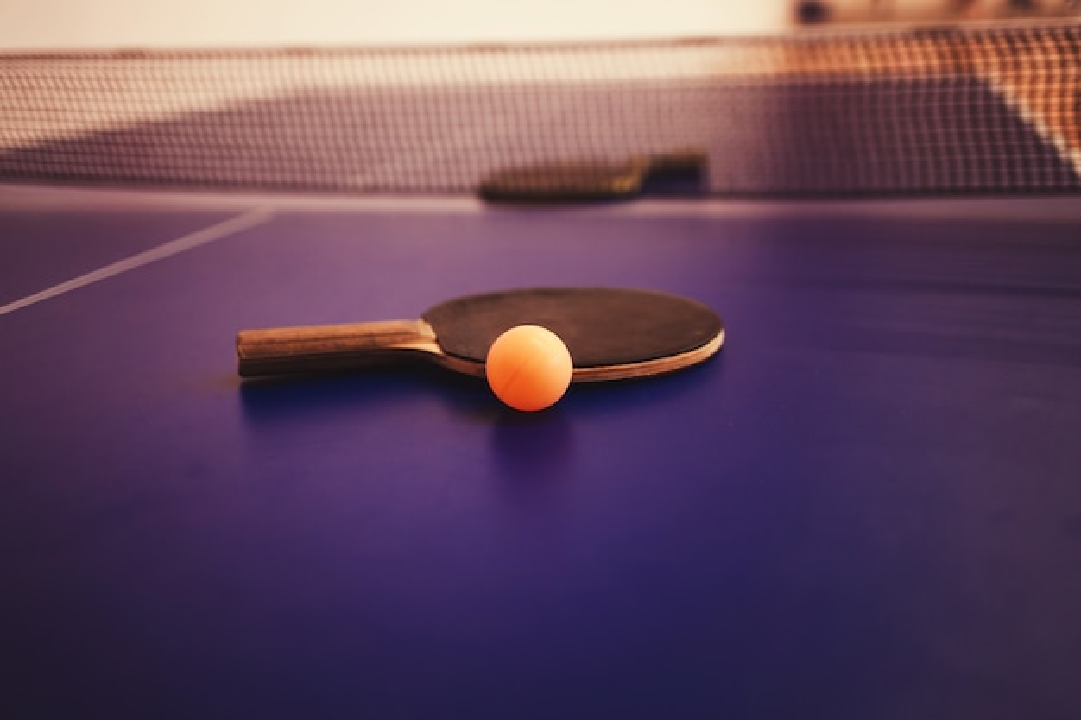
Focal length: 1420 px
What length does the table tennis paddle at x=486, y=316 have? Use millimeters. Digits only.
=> 246
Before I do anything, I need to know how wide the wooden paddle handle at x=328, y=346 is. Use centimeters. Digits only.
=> 2.3
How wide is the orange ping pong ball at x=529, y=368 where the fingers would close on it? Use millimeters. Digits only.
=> 40
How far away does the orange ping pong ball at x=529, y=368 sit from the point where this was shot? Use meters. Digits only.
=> 0.651
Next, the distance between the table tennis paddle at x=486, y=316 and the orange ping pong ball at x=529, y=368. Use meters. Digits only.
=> 0.109
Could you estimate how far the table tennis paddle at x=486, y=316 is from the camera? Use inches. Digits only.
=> 29.7
